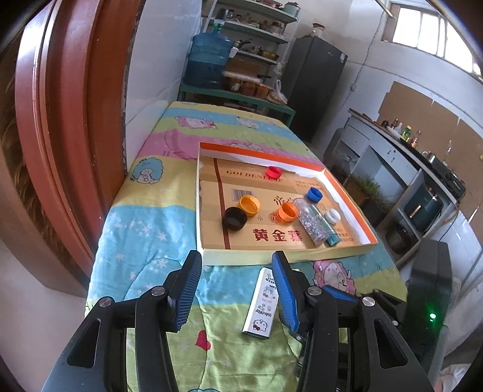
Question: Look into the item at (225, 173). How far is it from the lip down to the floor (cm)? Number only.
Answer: 2.5

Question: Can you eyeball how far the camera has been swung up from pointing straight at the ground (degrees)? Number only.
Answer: 53

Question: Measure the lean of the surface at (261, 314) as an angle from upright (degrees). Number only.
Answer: 88

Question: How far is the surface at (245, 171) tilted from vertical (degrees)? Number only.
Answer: 89

